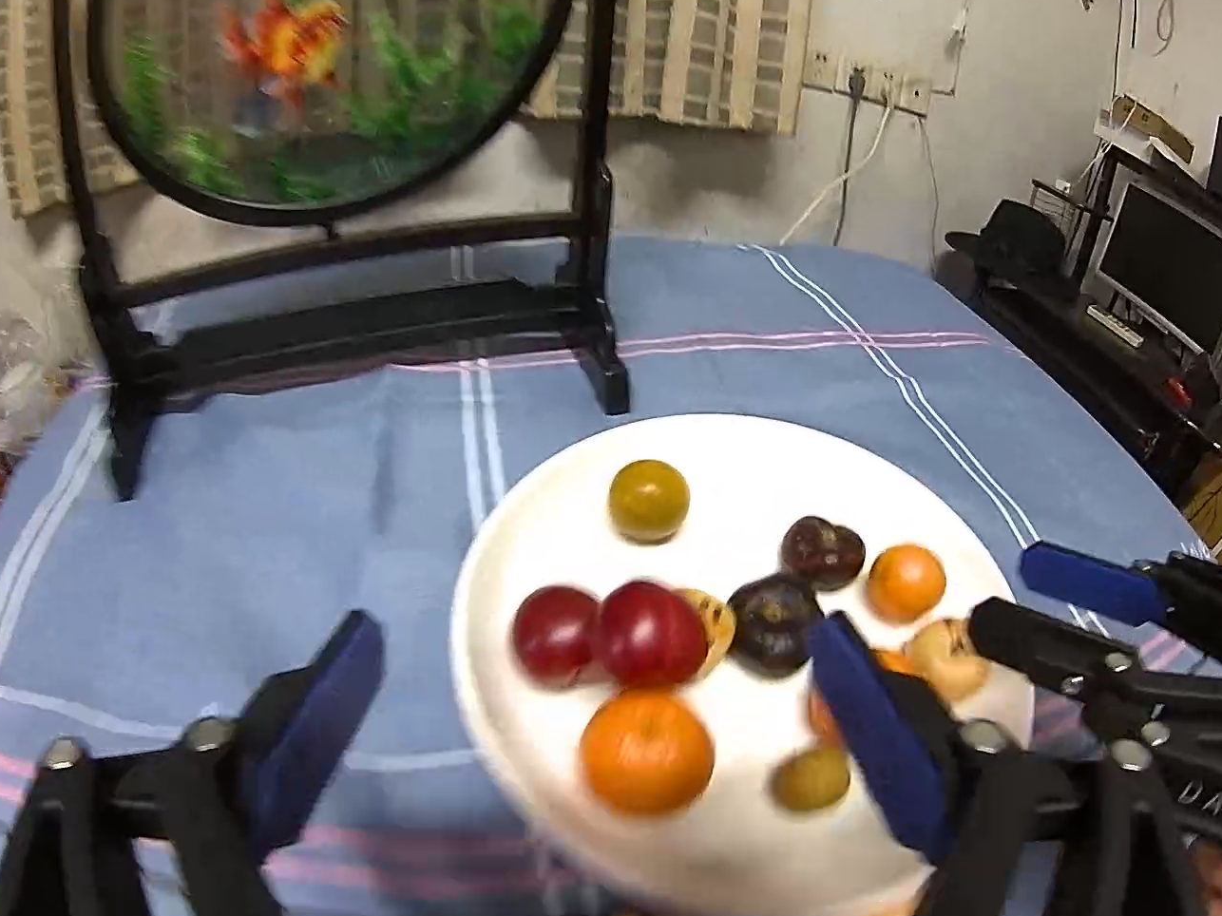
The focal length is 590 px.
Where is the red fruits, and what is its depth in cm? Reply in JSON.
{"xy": [653, 636], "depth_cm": 17.6}
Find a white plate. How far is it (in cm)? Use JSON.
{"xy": [558, 469], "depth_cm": 28.1}
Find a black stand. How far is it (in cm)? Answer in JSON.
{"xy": [330, 23], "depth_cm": 23.7}
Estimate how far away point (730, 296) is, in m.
0.488
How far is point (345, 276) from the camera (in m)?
0.492
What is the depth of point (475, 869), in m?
0.163
